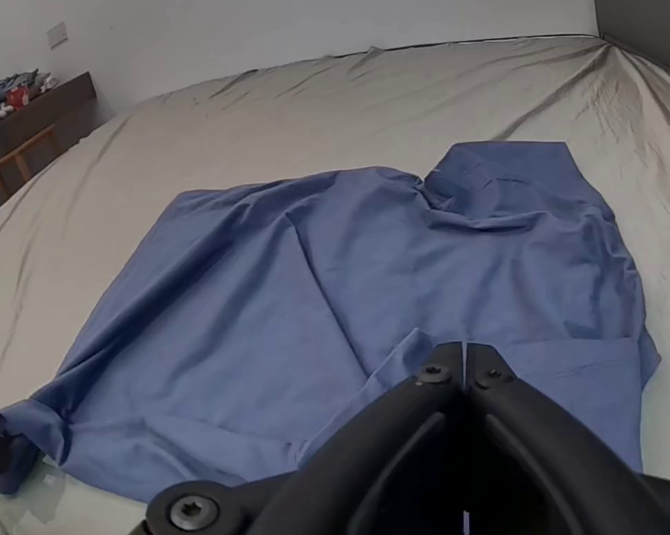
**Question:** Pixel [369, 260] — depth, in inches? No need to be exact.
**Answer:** 15 inches.

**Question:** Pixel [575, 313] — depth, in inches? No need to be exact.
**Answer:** 10 inches.

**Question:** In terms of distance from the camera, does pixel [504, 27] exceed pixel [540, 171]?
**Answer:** Yes.

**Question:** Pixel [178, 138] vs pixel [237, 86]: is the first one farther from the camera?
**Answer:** No.

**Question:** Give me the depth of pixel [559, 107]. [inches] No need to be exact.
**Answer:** 22 inches.

